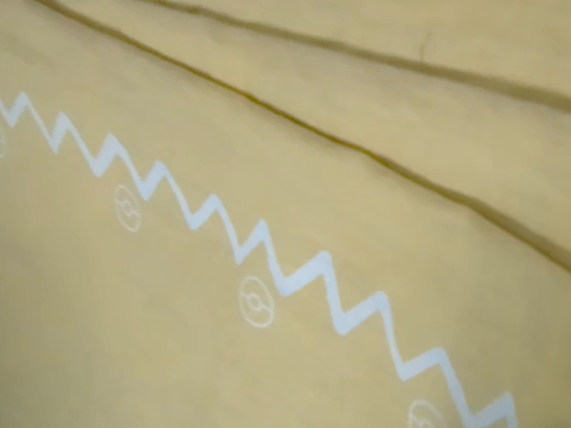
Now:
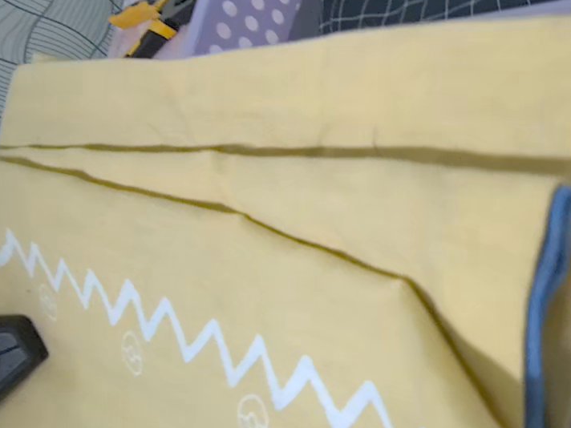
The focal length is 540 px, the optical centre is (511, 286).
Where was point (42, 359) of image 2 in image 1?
moved
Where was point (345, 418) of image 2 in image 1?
moved
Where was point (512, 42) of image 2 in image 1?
moved
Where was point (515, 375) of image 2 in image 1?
moved
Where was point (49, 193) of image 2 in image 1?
moved
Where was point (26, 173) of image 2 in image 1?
moved
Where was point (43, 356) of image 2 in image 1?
moved
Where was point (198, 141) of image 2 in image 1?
moved
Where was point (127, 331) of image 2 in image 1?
moved
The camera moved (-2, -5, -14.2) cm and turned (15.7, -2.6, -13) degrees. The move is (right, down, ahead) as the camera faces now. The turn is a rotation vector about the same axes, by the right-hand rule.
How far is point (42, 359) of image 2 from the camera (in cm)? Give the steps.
Match in image 1: it moved, so can't triangulate
Estimated depth ≈ 18.7 cm
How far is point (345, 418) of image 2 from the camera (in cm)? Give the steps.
Match in image 1: it moved, so can't triangulate
Estimated depth ≈ 10.8 cm
